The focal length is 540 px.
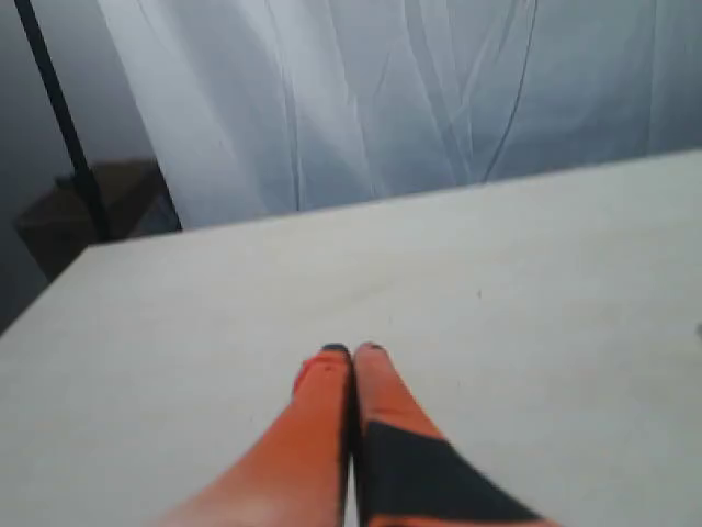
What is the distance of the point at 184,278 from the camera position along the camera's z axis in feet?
2.02

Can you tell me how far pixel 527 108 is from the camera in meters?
0.78

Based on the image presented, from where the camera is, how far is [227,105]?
77.8 cm

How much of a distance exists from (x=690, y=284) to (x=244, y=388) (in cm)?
37.0

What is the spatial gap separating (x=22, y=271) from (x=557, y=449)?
3.343 feet

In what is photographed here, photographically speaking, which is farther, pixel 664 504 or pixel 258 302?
pixel 258 302

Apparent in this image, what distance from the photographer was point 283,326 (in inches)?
19.52

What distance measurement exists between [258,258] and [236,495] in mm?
570

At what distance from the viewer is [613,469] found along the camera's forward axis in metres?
0.31

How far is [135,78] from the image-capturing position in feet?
2.50

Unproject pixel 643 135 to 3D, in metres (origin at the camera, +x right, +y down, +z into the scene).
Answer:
(0.421, -0.148, 0.780)

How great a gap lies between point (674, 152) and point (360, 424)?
0.85 meters

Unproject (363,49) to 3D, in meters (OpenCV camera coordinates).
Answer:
(0.020, -0.261, 0.747)

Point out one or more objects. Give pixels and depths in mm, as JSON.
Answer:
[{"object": "dark pole", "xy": [60, 122], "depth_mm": 775}, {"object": "brown box", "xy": [131, 195], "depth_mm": 910}]

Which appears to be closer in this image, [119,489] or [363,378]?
[363,378]

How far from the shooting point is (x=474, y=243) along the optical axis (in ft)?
1.85

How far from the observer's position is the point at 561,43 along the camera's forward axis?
73.2cm
